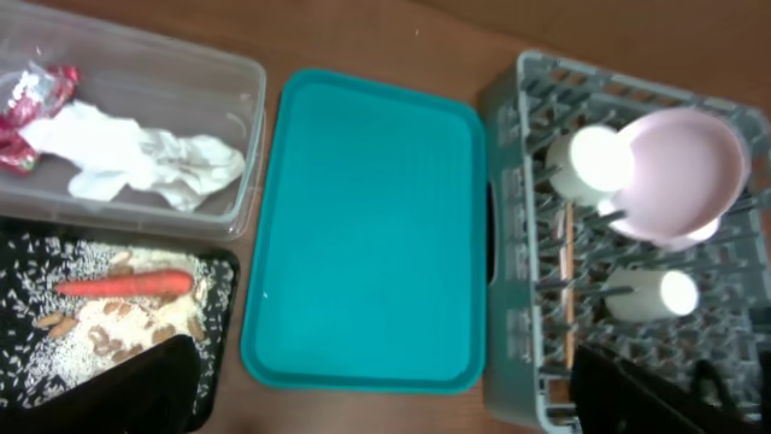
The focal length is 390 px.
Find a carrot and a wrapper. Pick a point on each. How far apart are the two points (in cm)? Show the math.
Carrot: pixel (122, 286), depth ≈ 41.6 cm
Wrapper: pixel (22, 106), depth ≈ 41.5 cm
Difference in the image plane ≈ 22.0 cm
Depth difference = 41.6 - 41.5 = 0.1 cm
Straight-line distance = √(difference in the image plane² + depth difference²) = √(22.0² + 0.1²) = 22.0 cm
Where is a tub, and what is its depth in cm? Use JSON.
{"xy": [182, 72], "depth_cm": 45.5}
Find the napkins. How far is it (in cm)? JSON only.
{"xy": [134, 158], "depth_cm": 43.1}
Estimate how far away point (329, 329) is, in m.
0.476
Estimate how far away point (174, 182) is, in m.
0.422
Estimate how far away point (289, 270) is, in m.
0.481
